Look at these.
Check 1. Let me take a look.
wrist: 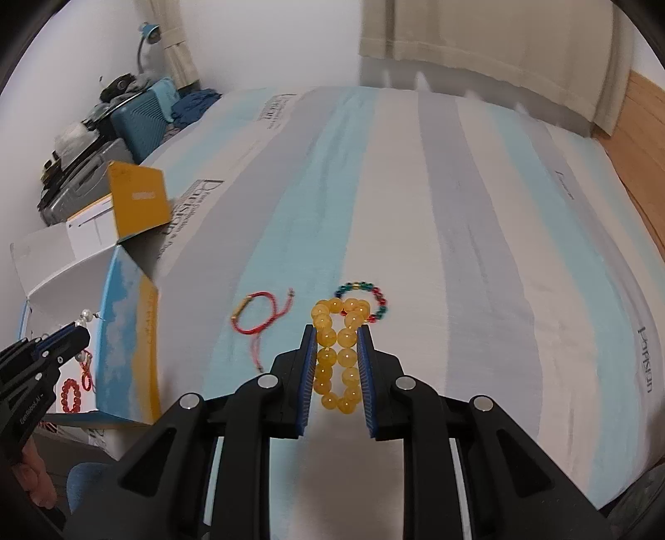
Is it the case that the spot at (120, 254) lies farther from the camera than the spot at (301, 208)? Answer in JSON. {"estimate": false}
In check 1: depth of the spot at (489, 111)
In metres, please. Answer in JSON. {"estimate_m": 0.730}
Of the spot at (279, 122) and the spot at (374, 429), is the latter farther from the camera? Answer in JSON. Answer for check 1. {"estimate": false}
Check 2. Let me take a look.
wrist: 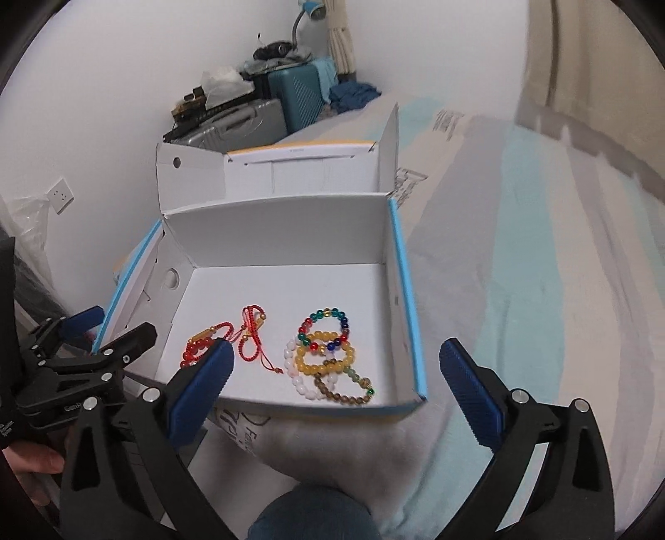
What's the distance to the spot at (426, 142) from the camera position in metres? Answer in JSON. {"estimate_m": 0.717}
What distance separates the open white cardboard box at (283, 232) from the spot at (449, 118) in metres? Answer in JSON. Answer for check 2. {"estimate_m": 0.893}
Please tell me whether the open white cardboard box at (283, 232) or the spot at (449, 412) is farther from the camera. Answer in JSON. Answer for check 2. {"estimate": "open white cardboard box at (283, 232)"}
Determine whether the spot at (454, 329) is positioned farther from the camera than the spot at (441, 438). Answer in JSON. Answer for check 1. {"estimate": true}
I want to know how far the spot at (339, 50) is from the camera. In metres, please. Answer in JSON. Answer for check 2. {"estimate_m": 0.868}
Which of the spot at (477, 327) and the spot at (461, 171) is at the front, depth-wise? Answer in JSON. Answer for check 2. {"estimate": "spot at (477, 327)"}
